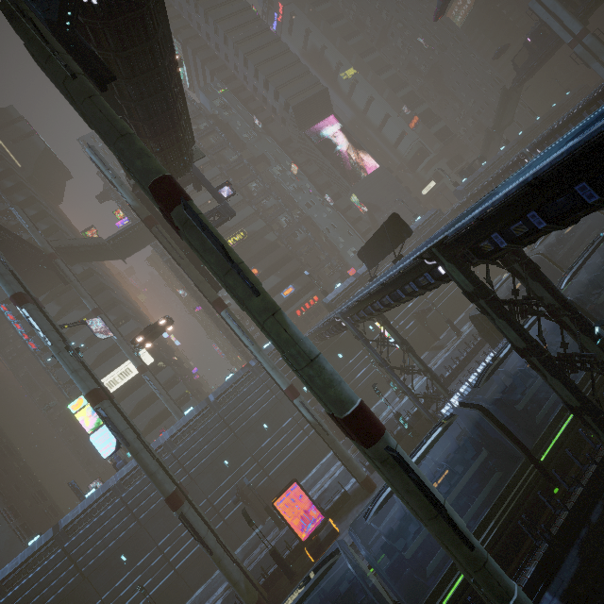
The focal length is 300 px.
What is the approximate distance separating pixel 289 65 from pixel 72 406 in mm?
65946

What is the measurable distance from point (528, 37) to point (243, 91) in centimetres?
4961

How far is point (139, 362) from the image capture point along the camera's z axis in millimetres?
36219

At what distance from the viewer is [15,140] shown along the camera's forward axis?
52.9 meters

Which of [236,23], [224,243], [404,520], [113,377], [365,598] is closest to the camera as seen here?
[224,243]

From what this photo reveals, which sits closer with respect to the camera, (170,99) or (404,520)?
(404,520)

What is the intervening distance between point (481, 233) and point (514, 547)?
1316cm

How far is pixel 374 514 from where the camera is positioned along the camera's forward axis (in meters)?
12.8

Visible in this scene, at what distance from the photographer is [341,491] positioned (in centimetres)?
2633

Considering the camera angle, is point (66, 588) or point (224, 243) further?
point (66, 588)

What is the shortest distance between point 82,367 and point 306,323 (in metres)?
33.9

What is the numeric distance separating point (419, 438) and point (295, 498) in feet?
50.5

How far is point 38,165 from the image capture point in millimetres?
53438

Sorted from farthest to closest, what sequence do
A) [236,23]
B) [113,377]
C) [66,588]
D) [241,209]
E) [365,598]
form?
[236,23] → [241,209] → [113,377] → [66,588] → [365,598]

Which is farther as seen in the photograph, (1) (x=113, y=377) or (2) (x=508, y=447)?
(1) (x=113, y=377)

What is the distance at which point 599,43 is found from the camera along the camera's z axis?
40625 millimetres

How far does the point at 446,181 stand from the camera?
240 ft

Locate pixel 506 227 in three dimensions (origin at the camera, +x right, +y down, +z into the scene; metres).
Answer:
(6.54, -2.37, 9.66)

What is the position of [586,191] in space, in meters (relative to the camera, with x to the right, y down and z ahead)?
(6.89, -2.69, 7.32)

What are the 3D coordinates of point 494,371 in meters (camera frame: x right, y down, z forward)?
(9.80, 3.54, 15.41)

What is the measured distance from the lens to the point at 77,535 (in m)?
29.2

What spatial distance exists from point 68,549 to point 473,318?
140ft

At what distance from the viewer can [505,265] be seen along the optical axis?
13391 mm
